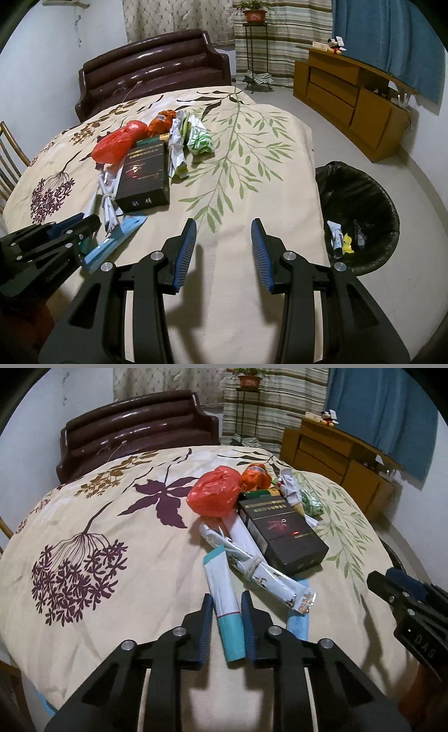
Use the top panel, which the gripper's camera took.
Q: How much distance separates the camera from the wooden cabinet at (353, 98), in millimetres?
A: approx. 976 millimetres
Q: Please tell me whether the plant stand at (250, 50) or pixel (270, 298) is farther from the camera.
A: the plant stand at (250, 50)
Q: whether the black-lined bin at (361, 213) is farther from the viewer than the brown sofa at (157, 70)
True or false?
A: false
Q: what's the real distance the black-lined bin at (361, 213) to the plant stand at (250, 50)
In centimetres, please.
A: approx. 239.1 centimetres
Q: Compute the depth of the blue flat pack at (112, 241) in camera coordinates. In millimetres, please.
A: approx. 124 millimetres
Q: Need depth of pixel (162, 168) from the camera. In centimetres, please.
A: approx. 17.2 centimetres
